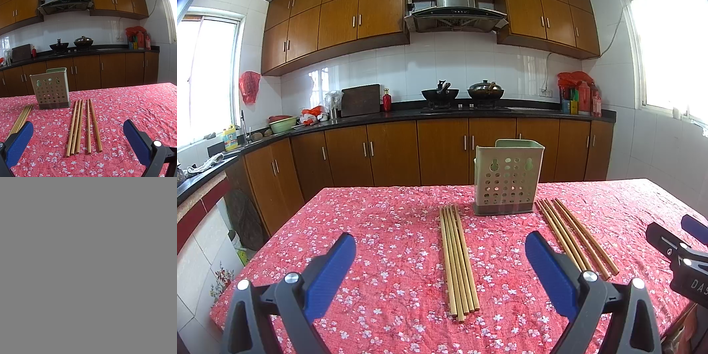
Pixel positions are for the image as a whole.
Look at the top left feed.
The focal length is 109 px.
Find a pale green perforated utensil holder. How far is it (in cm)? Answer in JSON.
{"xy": [51, 88], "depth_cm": 38.0}
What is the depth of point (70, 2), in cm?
122.5
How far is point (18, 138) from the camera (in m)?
0.077
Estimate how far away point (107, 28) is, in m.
1.799
